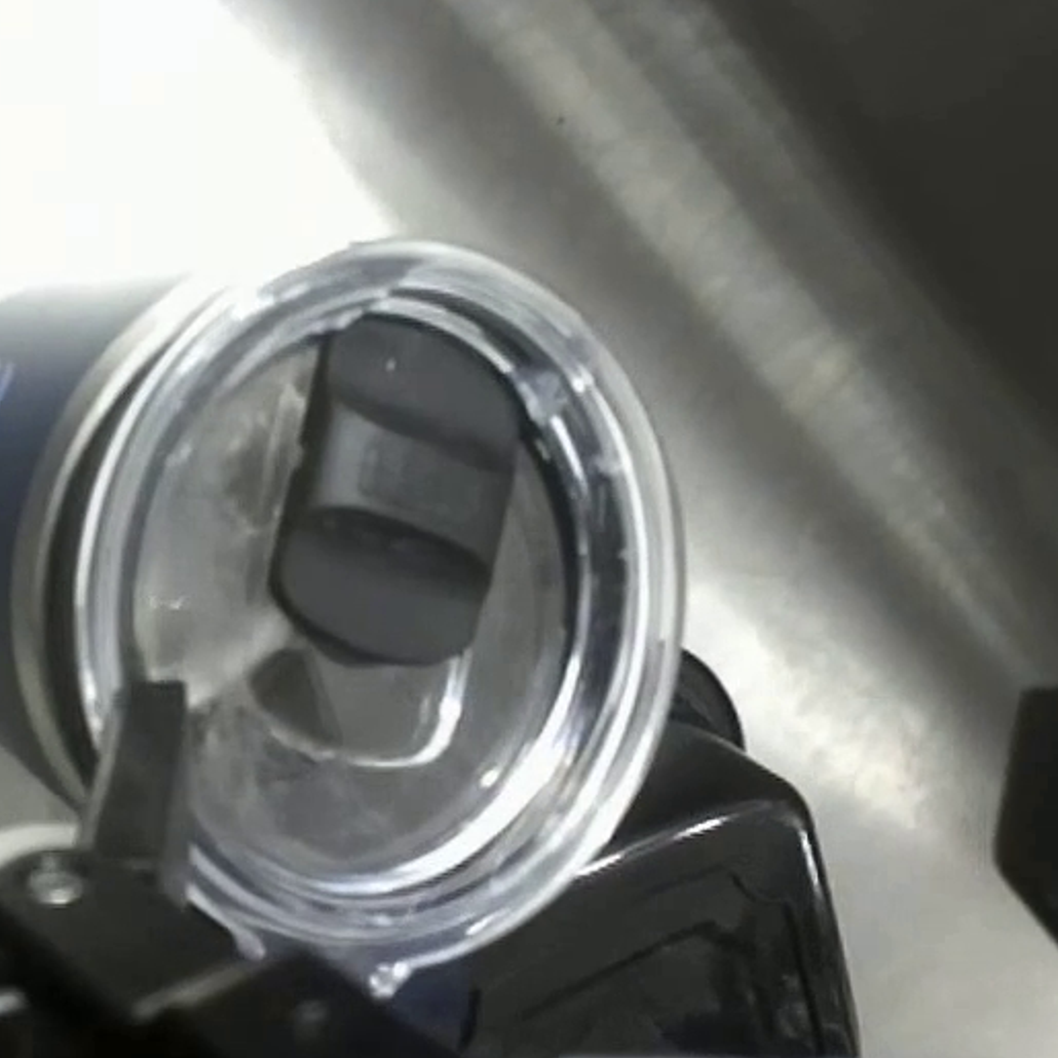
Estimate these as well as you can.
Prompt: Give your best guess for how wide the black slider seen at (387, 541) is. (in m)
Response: Approx. 0.027 m.

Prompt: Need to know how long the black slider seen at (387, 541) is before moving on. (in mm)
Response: Approx. 41 mm.

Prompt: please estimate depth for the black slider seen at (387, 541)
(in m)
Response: Approx. 0.182 m.

